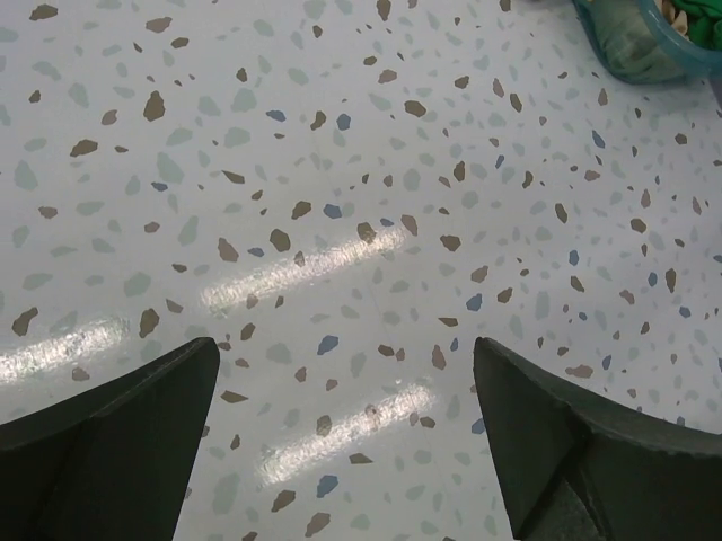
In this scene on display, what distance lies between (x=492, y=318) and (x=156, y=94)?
1.077ft

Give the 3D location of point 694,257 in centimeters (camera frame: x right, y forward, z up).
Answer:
(35.6, 47.4, 1.8)

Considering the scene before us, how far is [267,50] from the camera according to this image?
367 mm

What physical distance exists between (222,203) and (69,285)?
0.117m

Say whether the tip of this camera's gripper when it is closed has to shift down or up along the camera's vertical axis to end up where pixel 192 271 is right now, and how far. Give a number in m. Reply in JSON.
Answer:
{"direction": "up", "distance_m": 0.027}

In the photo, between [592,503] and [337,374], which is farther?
[337,374]

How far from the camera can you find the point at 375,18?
404mm

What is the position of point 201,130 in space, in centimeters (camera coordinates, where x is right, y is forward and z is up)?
(-12.9, 33.9, 11.2)

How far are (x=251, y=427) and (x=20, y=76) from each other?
298 mm

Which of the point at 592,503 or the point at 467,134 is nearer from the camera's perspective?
the point at 592,503

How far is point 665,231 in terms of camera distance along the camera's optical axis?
1.535ft

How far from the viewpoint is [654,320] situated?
0.442m

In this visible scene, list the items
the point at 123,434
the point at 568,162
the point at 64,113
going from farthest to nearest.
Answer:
the point at 568,162 > the point at 64,113 > the point at 123,434

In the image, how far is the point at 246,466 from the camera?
30.8 cm

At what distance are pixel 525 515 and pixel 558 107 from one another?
0.449 meters

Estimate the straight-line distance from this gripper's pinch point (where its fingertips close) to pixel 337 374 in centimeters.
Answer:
19.8

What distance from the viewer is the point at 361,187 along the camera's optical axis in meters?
0.370

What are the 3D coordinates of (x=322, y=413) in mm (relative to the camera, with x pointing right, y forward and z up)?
(-35, 330, -104)

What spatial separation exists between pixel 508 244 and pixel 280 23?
280mm

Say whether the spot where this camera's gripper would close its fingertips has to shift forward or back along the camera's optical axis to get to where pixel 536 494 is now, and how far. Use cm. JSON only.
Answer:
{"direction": "back", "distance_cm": 5.3}

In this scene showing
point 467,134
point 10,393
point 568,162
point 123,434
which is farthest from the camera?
point 568,162

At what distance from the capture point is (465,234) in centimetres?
39.3

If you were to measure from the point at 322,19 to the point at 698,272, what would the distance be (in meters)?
0.467

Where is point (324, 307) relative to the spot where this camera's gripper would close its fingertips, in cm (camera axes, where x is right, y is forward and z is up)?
(-2.6, 19.6, -0.1)

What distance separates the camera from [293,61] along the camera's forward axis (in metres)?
0.372

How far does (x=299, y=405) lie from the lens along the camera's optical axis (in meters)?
0.326
